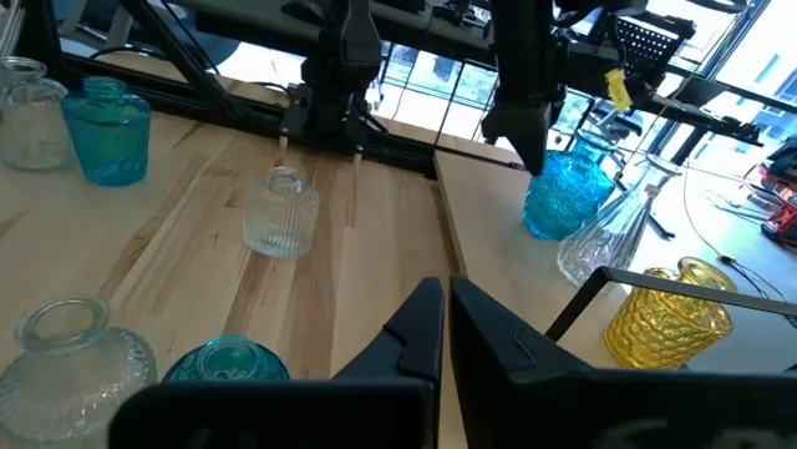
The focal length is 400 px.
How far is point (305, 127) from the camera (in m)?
0.584
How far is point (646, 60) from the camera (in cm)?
206.0
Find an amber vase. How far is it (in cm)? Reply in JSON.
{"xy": [665, 326], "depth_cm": 32.6}
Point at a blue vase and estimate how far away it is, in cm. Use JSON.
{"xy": [106, 112], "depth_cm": 37.0}
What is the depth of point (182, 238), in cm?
38.3
